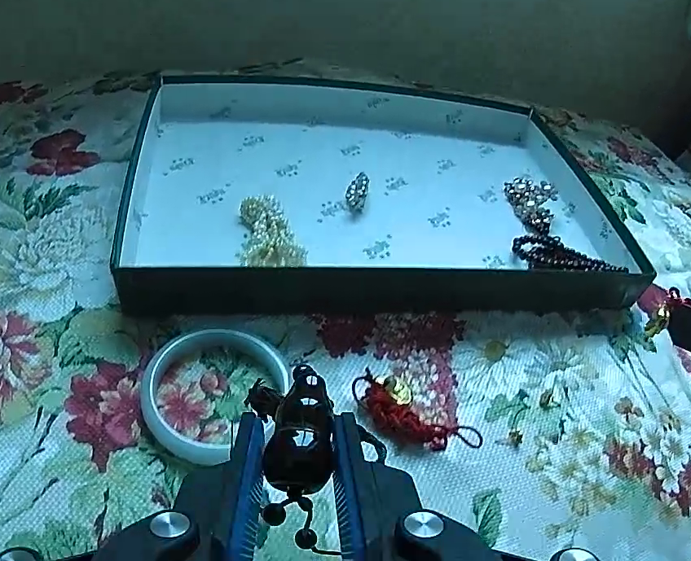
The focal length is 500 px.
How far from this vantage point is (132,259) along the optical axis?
0.253 meters

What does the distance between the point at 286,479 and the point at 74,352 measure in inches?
6.34

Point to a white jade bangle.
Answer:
(214, 392)

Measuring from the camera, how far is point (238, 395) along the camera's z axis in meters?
0.222

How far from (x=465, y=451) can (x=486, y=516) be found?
33 millimetres

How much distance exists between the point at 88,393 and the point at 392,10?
1.663 feet

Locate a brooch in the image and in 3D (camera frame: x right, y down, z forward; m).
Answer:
[358, 190], at (0.009, -0.059, 0.328)

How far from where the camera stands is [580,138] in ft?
1.819

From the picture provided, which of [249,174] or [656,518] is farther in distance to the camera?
[249,174]

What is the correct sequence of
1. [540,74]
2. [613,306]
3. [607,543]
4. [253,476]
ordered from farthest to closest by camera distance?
[540,74] > [613,306] > [607,543] > [253,476]

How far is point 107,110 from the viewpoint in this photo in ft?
1.327

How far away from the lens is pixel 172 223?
0.288 m

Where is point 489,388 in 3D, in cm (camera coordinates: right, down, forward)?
(7.6, 5.6, 25.2)

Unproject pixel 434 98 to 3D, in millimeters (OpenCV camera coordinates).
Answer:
(80, -158, 415)

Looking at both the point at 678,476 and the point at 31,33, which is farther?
the point at 31,33

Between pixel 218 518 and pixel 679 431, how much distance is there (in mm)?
298

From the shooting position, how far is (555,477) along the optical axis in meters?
0.222

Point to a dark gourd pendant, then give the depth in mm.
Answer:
[300, 440], 112 mm

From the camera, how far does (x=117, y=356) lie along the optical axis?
0.729 feet

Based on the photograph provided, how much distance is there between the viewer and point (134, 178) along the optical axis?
27.0cm
